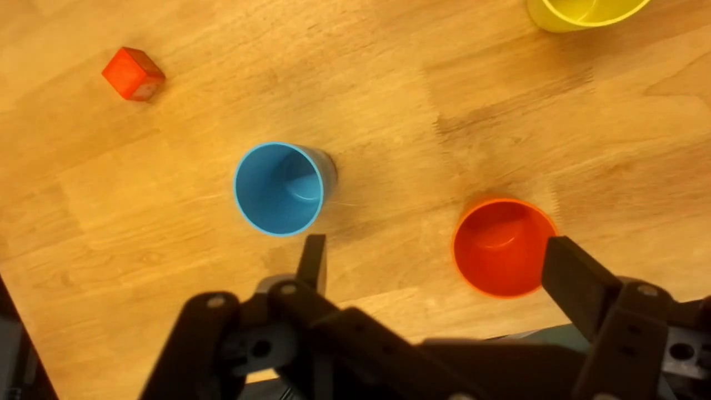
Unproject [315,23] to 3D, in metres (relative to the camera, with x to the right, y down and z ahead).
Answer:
(-0.039, -0.165, 0.375)

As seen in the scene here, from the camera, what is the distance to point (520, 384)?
3.28 inches

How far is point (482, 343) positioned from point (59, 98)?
0.52 m

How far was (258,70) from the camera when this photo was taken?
395 mm

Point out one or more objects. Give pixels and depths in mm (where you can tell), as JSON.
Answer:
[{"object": "small red block", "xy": [131, 75], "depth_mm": 392}, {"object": "orange cup", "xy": [499, 253], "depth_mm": 376}, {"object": "yellow cup", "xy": [589, 17]}, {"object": "blue cup", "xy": [277, 191], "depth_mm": 393}]

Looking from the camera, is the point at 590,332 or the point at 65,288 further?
the point at 65,288

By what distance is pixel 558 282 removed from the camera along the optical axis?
0.15 metres

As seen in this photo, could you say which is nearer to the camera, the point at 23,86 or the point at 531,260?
the point at 531,260

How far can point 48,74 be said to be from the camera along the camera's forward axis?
443mm

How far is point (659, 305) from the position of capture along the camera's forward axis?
10.8 cm

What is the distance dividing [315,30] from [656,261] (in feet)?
1.21

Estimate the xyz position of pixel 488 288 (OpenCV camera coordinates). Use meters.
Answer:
(0.104, 0.068, 0.323)

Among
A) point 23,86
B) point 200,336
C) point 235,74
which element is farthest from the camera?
point 23,86

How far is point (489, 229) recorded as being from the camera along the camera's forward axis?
38.0cm

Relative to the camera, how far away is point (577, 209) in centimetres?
36.4

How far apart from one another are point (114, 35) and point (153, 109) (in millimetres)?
82

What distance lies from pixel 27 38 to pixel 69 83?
0.214 ft

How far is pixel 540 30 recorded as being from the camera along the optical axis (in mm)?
340
